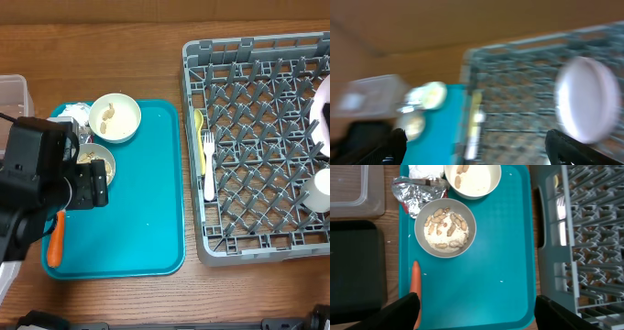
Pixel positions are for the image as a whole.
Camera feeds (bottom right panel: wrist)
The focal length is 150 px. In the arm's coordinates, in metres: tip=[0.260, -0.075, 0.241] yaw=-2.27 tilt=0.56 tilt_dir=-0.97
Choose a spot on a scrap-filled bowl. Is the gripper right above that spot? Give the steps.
Scrap-filled bowl: pixel (446, 227)
Going straight down, the gripper lands at: (458, 271)
Gap right in the picture ≈ -0.029 m
Gap up in the picture ≈ 0.097 m
Picture right, in the arm's axes = (cos(yaw), sin(yaw)) = (cos(-2.27), sin(-2.27)) = (-0.644, -0.765)
Picture up, in the arm's axes = (-sin(yaw), cos(yaw)) = (0.765, -0.644)
Move = gap right × picture right + gap up × picture up = -0.029 × (-0.644, -0.765) + 0.097 × (0.765, -0.644) = (0.093, -0.040) m
Target = tip + move = (0.260, -0.075) + (0.093, -0.040) = (0.353, -0.115) m
Distance to move = √(0.093² + (-0.040)²) = 0.101 m
Lined up (within 0.02 m)? 0.101 ≥ 0.02, so no
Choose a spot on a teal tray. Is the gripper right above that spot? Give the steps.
Teal tray: pixel (504, 256)
Going straight down, the gripper lands at: (458, 271)
Gap right in the picture ≈ 0.109 m
Gap up in the picture ≈ 0.035 m
Picture right, in the arm's axes = (cos(yaw), sin(yaw)) = (cos(-2.27), sin(-2.27)) = (-0.644, -0.765)
Picture up, in the arm's axes = (-sin(yaw), cos(yaw)) = (0.765, -0.644)
Move = gap right × picture right + gap up × picture up = 0.109 × (-0.644, -0.765) + 0.035 × (0.765, -0.644) = (-0.043, -0.106) m
Target = tip + move = (0.260, -0.075) + (-0.043, -0.106) = (0.217, -0.181) m
Distance to move = √((-0.043)² + (-0.106)²) = 0.114 m
Lined up (within 0.02 m)? 0.114 ≥ 0.02, so no
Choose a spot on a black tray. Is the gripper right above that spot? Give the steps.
Black tray: pixel (353, 270)
Going straight down, the gripper lands at: (458, 271)
Gap right in the picture ≈ -0.219 m
Gap up in the picture ≈ 0.003 m
Picture right, in the arm's axes = (cos(yaw), sin(yaw)) = (cos(-2.27), sin(-2.27)) = (-0.644, -0.765)
Picture up, in the arm's axes = (-sin(yaw), cos(yaw)) = (0.765, -0.644)
Move = gap right × picture right + gap up × picture up = -0.219 × (-0.644, -0.765) + 0.003 × (0.765, -0.644) = (0.143, 0.166) m
Target = tip + move = (0.260, -0.075) + (0.143, 0.166) = (0.403, 0.091) m
Distance to move = √(0.143² + 0.166²) = 0.219 m
Lined up (within 0.02 m)? 0.219 ≥ 0.02, so no
